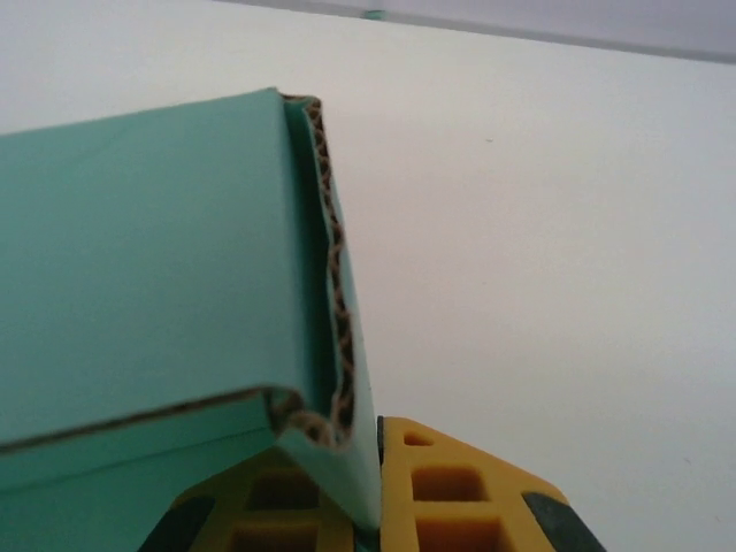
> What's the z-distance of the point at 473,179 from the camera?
I'd estimate 284 millimetres.
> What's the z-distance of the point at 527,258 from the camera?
I'd estimate 259 millimetres.
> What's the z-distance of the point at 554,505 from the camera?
I'd estimate 61 millimetres.
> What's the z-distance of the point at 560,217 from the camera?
I'd estimate 277 millimetres.
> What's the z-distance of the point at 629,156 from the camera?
I'd estimate 312 millimetres.
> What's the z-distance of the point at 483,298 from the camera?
I'd estimate 242 millimetres.
